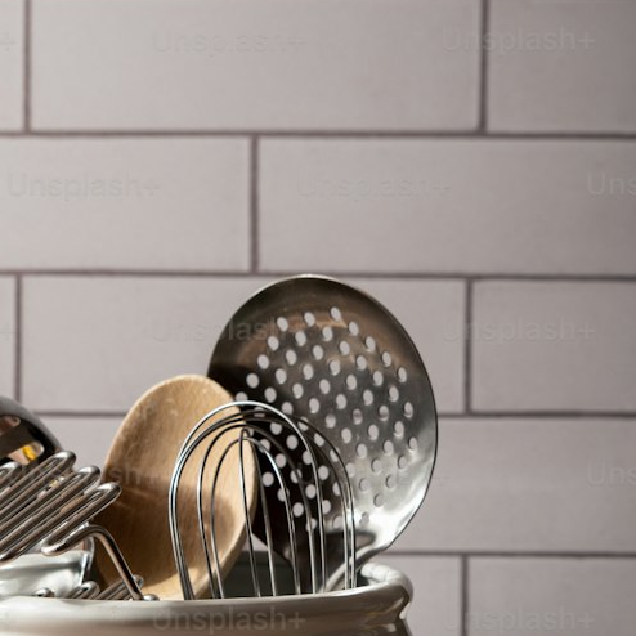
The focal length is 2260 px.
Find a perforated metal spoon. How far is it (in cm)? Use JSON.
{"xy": [341, 393], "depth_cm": 90.1}
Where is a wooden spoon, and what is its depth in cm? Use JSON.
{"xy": [155, 475], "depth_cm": 87.7}
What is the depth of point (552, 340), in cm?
113.0
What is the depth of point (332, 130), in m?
1.122
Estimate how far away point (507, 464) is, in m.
1.135
